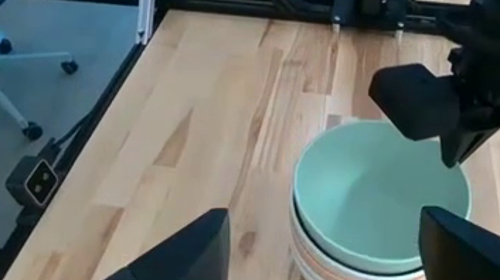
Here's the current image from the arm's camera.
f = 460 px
Operator: How far do I need to slide sideways to line up with the mint green bowl located at (376, 198)? Reply in plain English.
Robot: About 7.1 cm right.
Operator: camera to the mint green bowl located at (376, 198) distance pls
Reply in plain English.
Robot: Its depth is about 41.3 cm.
